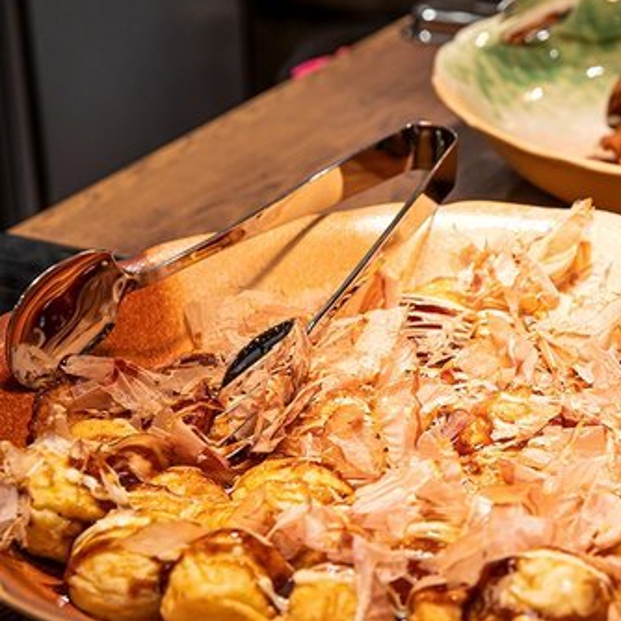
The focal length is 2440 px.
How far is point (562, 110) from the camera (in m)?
1.22
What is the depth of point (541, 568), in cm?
76.7
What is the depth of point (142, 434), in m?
0.84
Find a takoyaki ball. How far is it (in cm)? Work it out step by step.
Position in the image: (538, 605)
Endpoints: (465, 620), (612, 590)
Apparent span = √((612 − 465)² + (620 − 590)²) = 150 px
Real span ≈ 4.7 cm
Depth = focal length × real span ÷ apparent span = 2440 × 4.7 ÷ 150 = 76.5 cm
